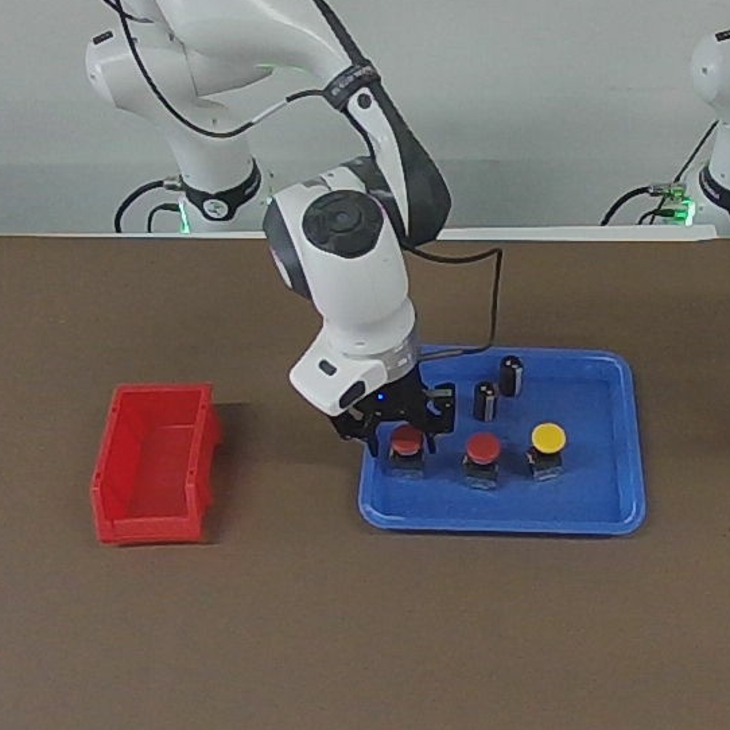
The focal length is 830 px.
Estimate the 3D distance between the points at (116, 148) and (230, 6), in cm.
127.4
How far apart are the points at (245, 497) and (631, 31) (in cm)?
122.9
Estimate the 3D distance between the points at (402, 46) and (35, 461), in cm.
108.9
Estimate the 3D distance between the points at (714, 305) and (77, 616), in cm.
90.0
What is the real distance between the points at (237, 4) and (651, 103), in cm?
124.2
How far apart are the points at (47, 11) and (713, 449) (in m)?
1.46
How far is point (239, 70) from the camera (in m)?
1.11
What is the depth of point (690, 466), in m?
1.02
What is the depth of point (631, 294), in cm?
118.8
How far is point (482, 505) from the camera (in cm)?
98.7
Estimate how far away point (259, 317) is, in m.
1.15
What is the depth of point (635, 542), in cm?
96.3
